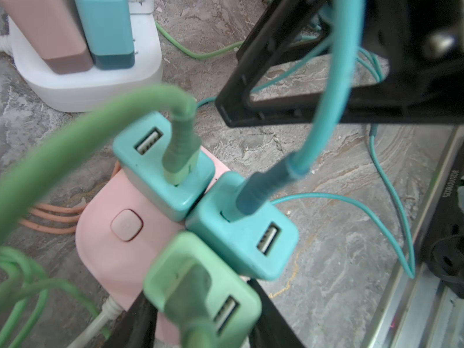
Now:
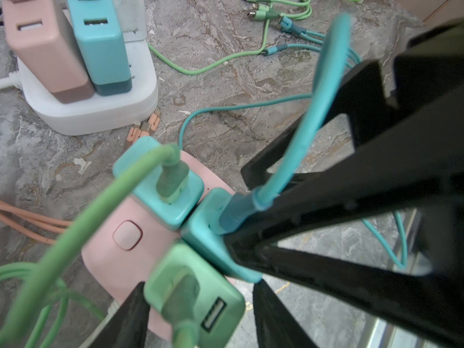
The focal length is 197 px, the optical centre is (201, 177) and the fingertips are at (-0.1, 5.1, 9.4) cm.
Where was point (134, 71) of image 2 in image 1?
[138, 47]
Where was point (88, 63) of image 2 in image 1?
[87, 29]
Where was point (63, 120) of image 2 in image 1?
[56, 93]
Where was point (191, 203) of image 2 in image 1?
[199, 190]
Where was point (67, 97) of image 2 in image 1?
[62, 68]
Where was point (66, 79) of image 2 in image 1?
[61, 44]
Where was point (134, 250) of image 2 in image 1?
[133, 242]
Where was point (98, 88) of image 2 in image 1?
[97, 61]
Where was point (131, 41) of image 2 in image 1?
[137, 14]
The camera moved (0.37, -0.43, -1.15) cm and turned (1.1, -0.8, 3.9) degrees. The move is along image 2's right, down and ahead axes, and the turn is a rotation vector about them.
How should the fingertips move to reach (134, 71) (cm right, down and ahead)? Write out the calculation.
Match in image 1: (138, 47)
Lens distortion: small
With the camera's turn undone = (138, 47) rotated by (-1.1, 0.8, -3.9) degrees = (133, 57)
Disparity in y = 57 - 71 = -14 px
Pixels from centre = 57 - 177 = -120 px
Depth = (focal length * move down - pixels from centre * move ahead) / disparity = (197 * (-0.43) - (-120) * (-1.15)) / (-14) = (-84.71 - 138) / (-14) = -222.71 / (-14) = 15.9 cm
Right of the camera ≈ -5.4 cm
Down from the camera ≈ -8.0 cm
From the fingertips = (right, down, depth) - fingertips = (-5.4, -8.0, 15.9) - (-0.1, 5.1, 9.4) = (-5.3, -13.1, 6.5) cm
Would closing now pinch that exact spot? no
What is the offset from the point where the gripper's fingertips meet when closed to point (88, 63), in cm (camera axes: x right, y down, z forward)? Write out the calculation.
Match in image 1: (87, 29)
Lens distortion: small
With the camera's turn undone = (87, 29) rotated by (-1.1, 0.8, -3.9) degrees = (83, 44)
Disparity in y = 44 - 63 = -19 px
Pixels from centre = 44 - 177 = -133 px
Depth = (focal length * move down - pixels from centre * move ahead) / disparity = (197 * (-0.43) - (-133) * (-1.15)) / (-19) = (-84.71 - 152.95) / (-19) = -237.66 / (-19) = 12.5 cm
Right of the camera ≈ -7.2 cm
Down from the camera ≈ -6.8 cm
From the fingertips = (right, down, depth) - fingertips = (-7.2, -6.8, 12.5) - (-0.1, 5.1, 9.4) = (-7.1, -11.9, 3.1) cm
Would closing now pinch that exact spot? no
